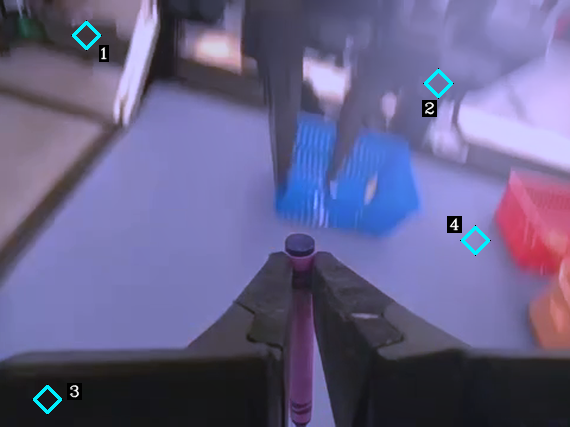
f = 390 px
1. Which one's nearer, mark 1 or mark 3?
I'd say mark 3.
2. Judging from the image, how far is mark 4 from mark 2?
Around 0.301 meters, point to point.
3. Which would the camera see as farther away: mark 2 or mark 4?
Mark 4 is farther.
